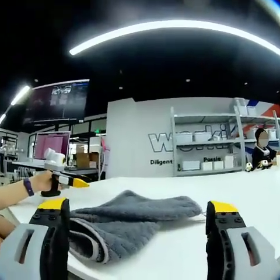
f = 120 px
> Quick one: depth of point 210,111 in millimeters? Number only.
2786
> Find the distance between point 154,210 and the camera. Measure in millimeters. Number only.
236
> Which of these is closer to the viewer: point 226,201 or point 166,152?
point 226,201
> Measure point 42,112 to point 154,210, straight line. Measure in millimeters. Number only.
954
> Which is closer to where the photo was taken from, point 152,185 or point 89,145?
point 152,185
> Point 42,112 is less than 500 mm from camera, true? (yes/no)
No.
